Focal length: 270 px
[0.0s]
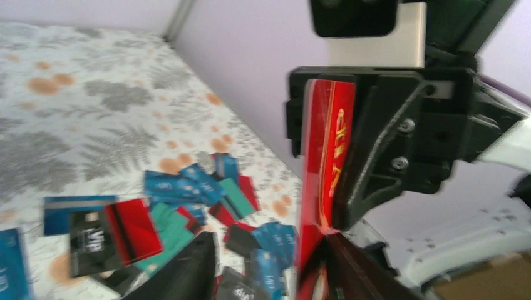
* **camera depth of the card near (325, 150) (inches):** 3.3
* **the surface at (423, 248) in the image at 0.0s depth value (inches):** 16.0
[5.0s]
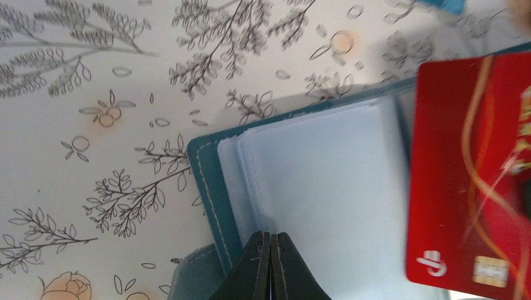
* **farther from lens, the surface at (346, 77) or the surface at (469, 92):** surface at (346, 77)
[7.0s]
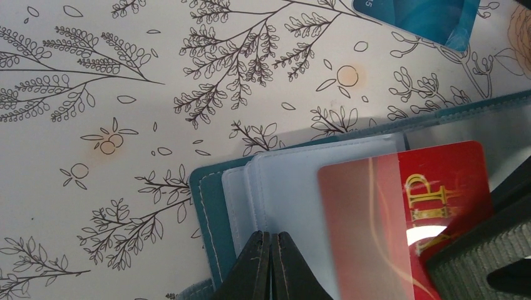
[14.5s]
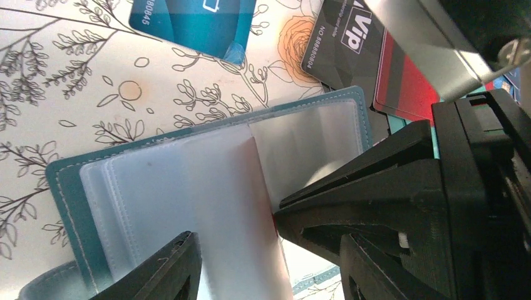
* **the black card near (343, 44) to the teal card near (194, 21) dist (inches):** 3.4
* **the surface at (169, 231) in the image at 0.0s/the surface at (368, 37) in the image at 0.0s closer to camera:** surface at (368, 37) in the image at 0.0s
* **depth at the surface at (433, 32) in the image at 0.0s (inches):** 7.2
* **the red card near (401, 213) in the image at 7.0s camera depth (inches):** 3.7
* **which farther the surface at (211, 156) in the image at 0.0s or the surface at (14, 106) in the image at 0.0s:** surface at (211, 156) in the image at 0.0s
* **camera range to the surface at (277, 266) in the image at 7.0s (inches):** 2.7
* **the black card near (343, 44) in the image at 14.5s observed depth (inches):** 6.4
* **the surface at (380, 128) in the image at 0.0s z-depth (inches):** 4.4
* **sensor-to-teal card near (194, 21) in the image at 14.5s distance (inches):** 5.1
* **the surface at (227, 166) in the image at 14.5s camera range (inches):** 5.0
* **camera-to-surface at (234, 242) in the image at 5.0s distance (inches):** 4.1
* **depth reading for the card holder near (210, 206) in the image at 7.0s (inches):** 4.0
